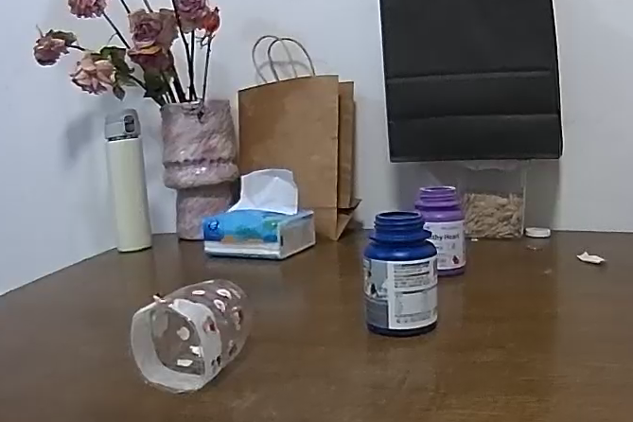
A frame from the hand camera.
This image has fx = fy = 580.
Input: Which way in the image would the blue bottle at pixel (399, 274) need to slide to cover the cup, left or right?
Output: left
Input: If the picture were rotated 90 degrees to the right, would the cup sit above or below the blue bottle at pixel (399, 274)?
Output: above
